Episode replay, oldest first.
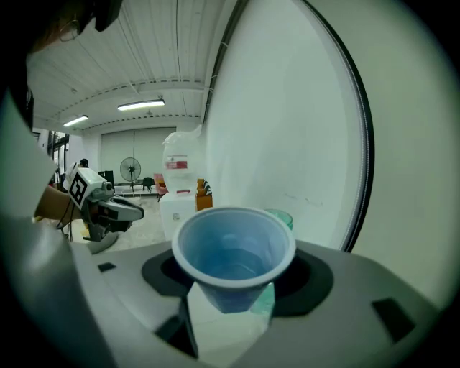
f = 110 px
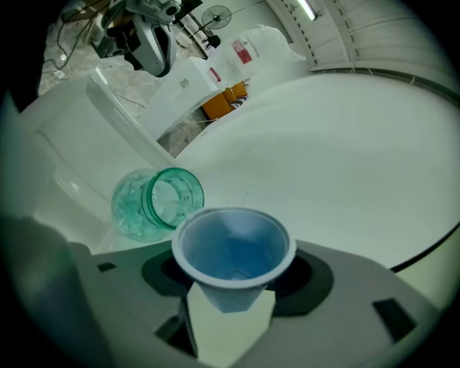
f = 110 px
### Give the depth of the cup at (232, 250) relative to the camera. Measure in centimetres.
10.6 cm

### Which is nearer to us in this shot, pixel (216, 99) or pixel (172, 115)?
Pixel (172, 115)

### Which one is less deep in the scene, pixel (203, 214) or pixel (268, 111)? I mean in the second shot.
Pixel (203, 214)

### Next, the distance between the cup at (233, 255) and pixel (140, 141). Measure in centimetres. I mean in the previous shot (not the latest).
510.8 cm

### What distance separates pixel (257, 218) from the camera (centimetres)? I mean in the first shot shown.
9.8 cm

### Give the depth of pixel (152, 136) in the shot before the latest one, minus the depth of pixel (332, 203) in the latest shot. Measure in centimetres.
333.8 cm

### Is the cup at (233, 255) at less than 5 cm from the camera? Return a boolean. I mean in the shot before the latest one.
False

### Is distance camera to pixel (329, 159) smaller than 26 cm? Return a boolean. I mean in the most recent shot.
True

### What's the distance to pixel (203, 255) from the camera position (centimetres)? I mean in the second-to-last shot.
9.8 cm

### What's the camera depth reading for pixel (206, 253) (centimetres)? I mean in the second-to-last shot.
9.9 cm

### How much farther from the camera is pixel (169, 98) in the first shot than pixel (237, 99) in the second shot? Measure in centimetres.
54.0 cm

